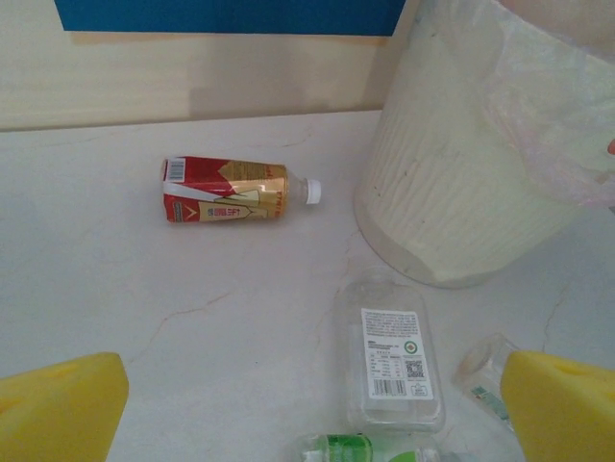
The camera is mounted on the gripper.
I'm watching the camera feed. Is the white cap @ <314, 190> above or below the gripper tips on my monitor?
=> above
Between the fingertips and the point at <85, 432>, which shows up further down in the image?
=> the point at <85, 432>
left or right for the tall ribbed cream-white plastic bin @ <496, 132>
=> right
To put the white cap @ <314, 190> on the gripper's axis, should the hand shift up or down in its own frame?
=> down
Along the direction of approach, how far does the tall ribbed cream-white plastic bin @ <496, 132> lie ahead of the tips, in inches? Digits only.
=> 8.3
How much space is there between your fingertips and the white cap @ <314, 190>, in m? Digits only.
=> 0.373
